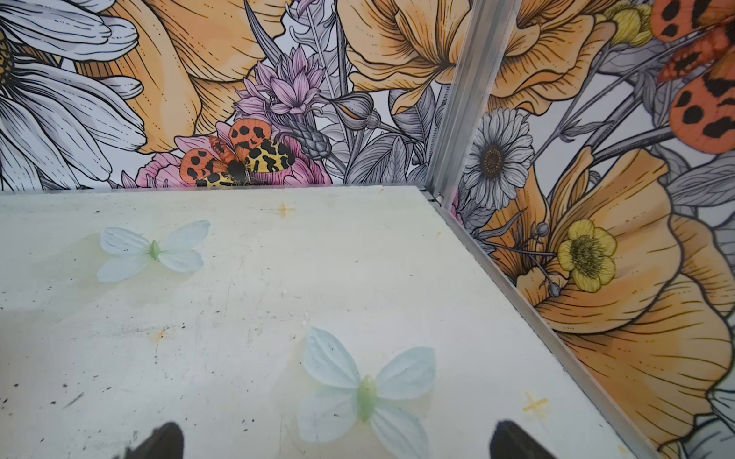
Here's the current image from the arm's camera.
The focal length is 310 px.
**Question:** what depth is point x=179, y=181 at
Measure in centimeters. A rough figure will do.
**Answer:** Maybe 42 centimeters.

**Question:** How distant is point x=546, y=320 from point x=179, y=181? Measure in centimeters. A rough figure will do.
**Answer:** 49 centimeters or so.

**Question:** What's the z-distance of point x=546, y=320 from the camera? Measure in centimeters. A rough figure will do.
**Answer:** It's 37 centimeters away.

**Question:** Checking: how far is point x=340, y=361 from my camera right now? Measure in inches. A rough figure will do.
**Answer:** Approximately 9 inches.

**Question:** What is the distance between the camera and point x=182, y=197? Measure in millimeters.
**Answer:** Somewhere near 356 millimeters.

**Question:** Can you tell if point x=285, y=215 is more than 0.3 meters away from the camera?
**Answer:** yes

